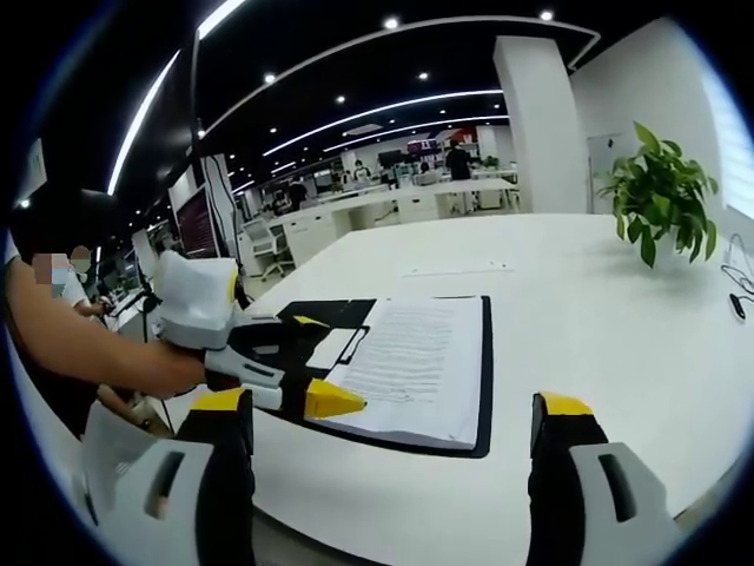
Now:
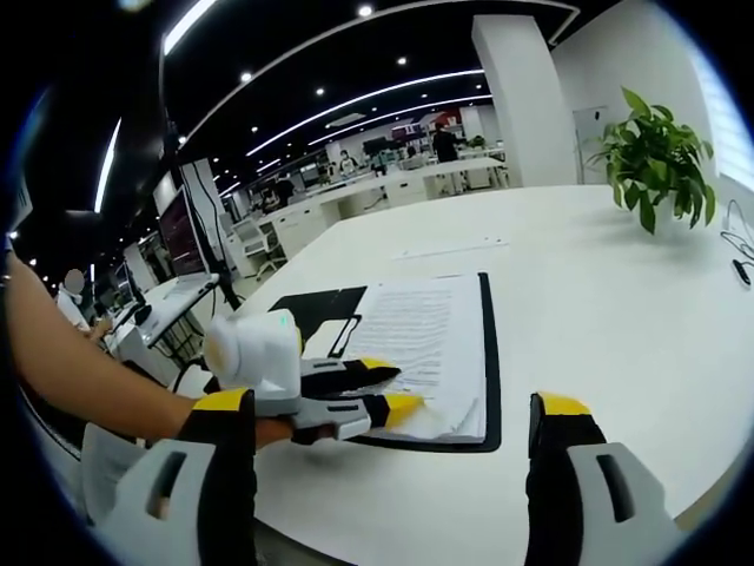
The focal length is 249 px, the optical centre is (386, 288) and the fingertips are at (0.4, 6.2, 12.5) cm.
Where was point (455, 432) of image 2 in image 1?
[451, 438]
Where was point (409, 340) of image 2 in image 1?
[412, 353]
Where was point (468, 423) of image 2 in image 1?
[463, 431]
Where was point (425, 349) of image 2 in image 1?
[427, 363]
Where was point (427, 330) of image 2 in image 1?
[429, 345]
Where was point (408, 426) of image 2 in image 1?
[408, 430]
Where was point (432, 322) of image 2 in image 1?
[435, 338]
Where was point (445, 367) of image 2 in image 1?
[444, 380]
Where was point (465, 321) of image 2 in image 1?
[466, 340]
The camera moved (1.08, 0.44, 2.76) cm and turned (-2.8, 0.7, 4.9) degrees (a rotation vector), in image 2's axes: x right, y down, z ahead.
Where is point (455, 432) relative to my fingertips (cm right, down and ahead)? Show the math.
Match in image 1: (451, 438)
Lens distortion: too large to triangulate
Estimated depth: about 19.4 cm
Right of the camera: about 6.3 cm
Down from the camera: about 13.0 cm
Offset = (right, down, depth) - fingertips = (6.3, 13.0, 19.4) - (0.4, 6.2, 12.5) = (5.9, 6.8, 6.9) cm
Would closing now pinch that exact spot? no
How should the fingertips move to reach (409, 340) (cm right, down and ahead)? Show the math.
Match in image 1: (412, 353)
Lens distortion: small
Without the rotation = (412, 353) rotated by (2.8, -0.7, -4.9) degrees = (414, 338)
Disparity in x = 414 - 409 = 5 px, too small to triangulate
Estimated depth: about 32.4 cm
Right of the camera = (x - centre x) * depth / focal length = (409 - 386) * 32.4 / 249 = 3.0 cm
Down from the camera = (y - centre y) * depth / focal length = (340 - 288) * 32.4 / 249 = 6.8 cm
Offset = (right, down, depth) - fingertips = (3.0, 6.8, 32.4) - (0.4, 6.2, 12.5) = (2.6, 0.6, 19.9) cm
Would closing now pinch that exact spot? no
